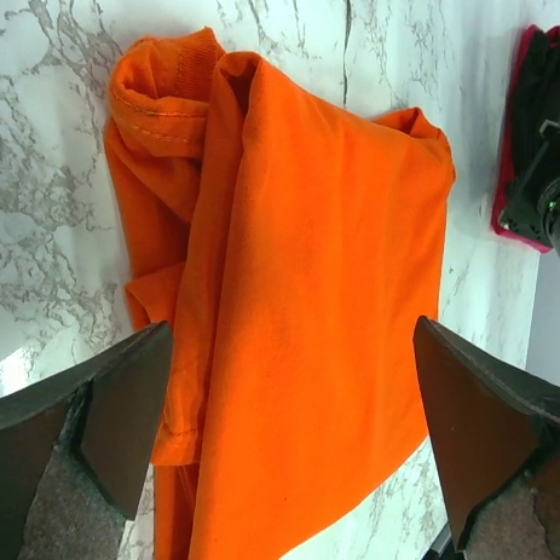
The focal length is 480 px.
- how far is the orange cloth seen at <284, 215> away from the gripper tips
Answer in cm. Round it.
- 4 centimeters away.
